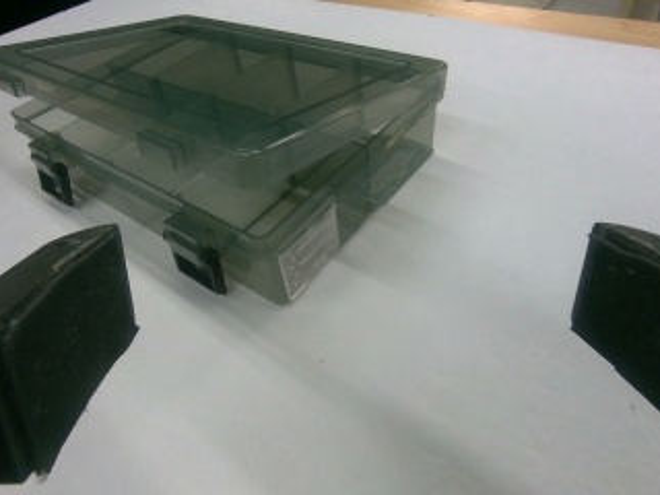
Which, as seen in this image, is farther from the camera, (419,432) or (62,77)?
(62,77)

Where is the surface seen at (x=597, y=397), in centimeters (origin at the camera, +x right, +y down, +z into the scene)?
(8.4, 4.7, 14.3)

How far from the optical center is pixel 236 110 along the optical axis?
0.218m

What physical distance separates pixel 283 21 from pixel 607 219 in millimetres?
331

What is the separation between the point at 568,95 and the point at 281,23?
0.255 meters

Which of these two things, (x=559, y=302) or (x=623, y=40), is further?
(x=623, y=40)

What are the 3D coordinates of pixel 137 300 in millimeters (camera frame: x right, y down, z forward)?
(-83, 23, 191)

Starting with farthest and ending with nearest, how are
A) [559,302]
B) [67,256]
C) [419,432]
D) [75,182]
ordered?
1. [75,182]
2. [559,302]
3. [419,432]
4. [67,256]

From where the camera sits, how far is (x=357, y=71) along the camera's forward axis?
0.238 meters

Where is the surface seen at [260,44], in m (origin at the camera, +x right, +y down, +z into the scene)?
(-0.042, -0.124, 0.271)

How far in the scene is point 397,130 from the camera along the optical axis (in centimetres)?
19.2

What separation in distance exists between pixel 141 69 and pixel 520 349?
0.888ft

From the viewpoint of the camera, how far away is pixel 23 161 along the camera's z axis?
11.16 inches

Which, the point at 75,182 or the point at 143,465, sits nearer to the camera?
the point at 143,465

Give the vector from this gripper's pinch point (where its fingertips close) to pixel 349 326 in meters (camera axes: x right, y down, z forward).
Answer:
(0.001, 0.024, 0.059)

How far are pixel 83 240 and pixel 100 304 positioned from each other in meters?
0.012

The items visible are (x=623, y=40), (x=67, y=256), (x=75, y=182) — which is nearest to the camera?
(x=67, y=256)

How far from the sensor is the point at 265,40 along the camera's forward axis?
0.878 ft

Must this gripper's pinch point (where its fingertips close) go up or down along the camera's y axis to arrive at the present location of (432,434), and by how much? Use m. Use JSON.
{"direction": "down", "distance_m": 0.051}

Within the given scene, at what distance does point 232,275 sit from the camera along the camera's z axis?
186mm

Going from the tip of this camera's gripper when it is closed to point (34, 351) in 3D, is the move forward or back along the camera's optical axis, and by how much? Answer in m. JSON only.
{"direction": "back", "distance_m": 0.051}

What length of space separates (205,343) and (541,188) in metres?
0.168

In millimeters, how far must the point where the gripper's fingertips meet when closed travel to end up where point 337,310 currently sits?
67

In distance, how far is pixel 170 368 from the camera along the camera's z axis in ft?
0.544

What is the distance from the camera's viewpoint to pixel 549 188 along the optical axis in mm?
215

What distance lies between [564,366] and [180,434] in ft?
0.427

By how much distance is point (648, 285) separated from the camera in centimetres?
7.1
